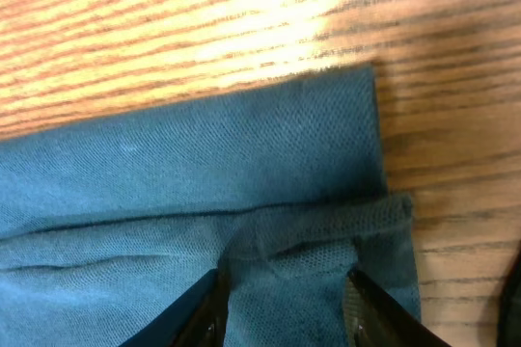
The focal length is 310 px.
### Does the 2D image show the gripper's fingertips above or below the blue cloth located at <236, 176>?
below

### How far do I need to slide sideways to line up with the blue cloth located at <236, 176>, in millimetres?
15 millimetres to the left

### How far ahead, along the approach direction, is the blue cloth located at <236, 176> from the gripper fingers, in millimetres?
approximately 17 millimetres

